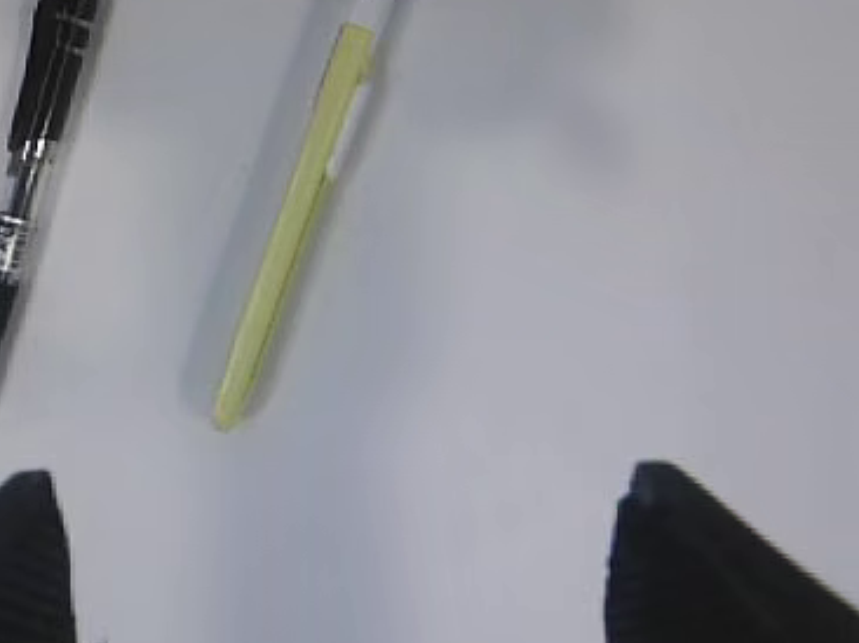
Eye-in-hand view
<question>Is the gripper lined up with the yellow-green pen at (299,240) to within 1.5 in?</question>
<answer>no</answer>
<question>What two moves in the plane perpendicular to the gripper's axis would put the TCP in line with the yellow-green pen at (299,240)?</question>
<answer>left by 0.2 in, down by 2.0 in</answer>
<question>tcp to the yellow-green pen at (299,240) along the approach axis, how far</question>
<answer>7.4 in</answer>
